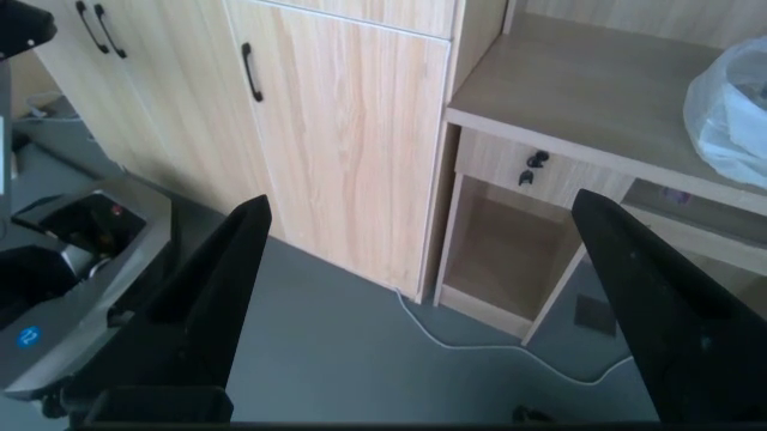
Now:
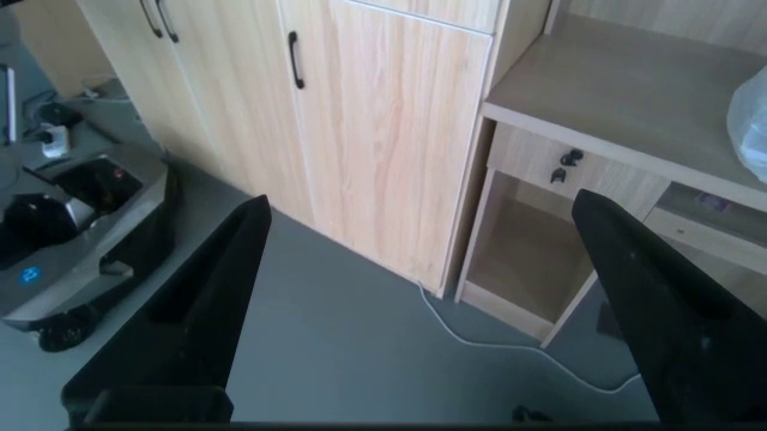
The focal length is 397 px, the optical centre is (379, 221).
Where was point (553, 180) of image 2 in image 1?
[521, 182]
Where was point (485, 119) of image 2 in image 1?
[450, 124]
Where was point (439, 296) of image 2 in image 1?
[417, 301]
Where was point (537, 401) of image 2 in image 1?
[521, 400]
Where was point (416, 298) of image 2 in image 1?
[395, 306]
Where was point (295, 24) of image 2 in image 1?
[247, 35]
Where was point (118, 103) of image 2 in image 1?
[68, 122]
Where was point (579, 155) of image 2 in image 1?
[545, 156]
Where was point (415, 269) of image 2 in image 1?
[391, 277]
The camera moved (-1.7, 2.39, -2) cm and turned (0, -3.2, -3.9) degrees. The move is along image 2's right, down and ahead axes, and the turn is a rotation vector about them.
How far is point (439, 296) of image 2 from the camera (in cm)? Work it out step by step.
Same point in image 1: (417, 301)
Lens distortion: small
Corrected for the turn = (417, 301) rotated by (0, 3.2, 3.9) degrees = (434, 305)
Shift in y = 305 − 296 = 9 px, too small to triangulate
Estimated depth ≈ 118.1 cm
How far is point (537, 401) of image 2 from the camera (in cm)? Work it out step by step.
Same point in image 1: (521, 400)
Lens distortion: small
Corrected for the turn = (521, 400) rotated by (0, 3.2, 3.9) degrees = (534, 414)
Shift in y = 414 − 401 = 13 px
Pixels from centre = 414 − 221 = 193 px
Depth = (focal length × move down − pixels from centre × move ahead) / shift = (397 × 2.39 − 193 × (-2)) / 13 = (948.83 − (-386)) / 13 = 1334.83 / 13 = 102.7 cm
